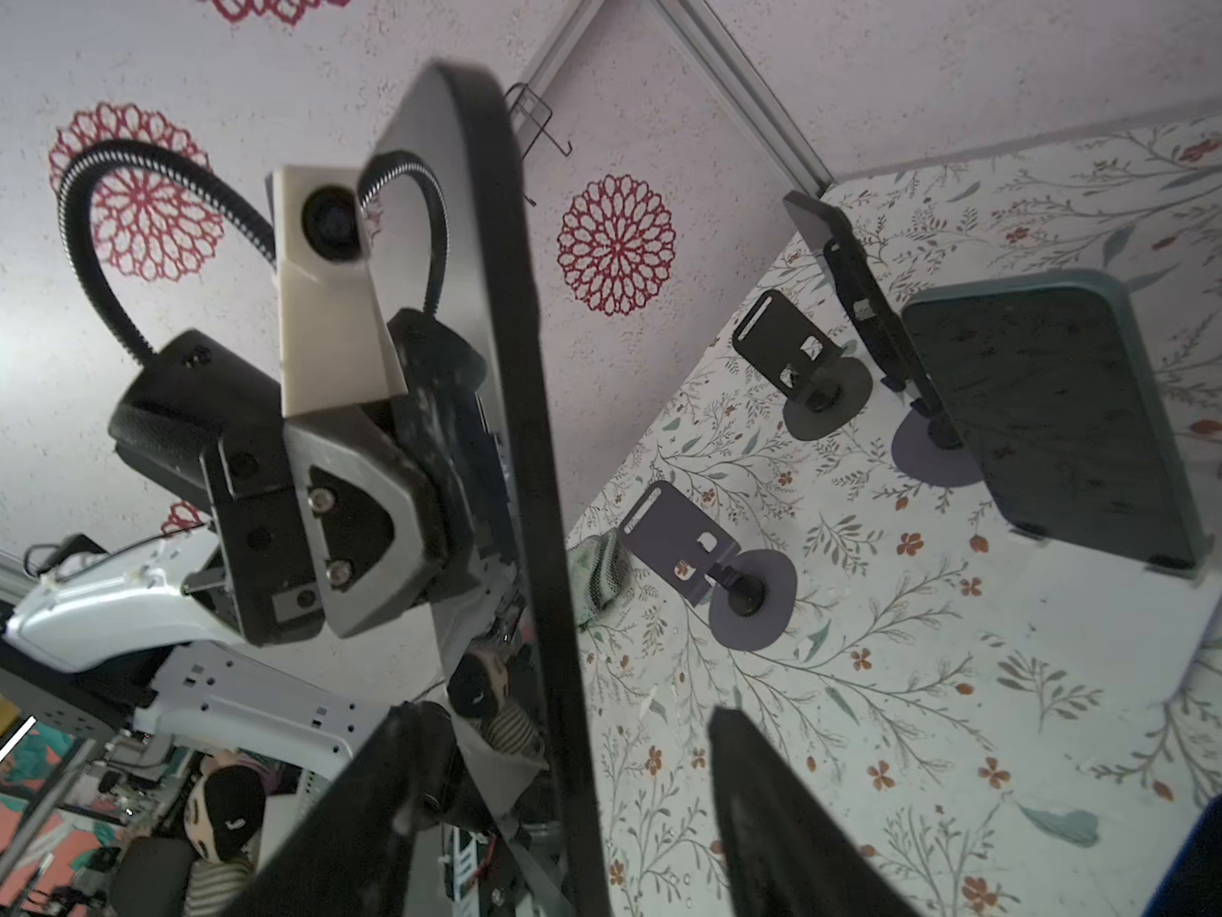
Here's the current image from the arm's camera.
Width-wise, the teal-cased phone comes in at 7.6 centimeters.
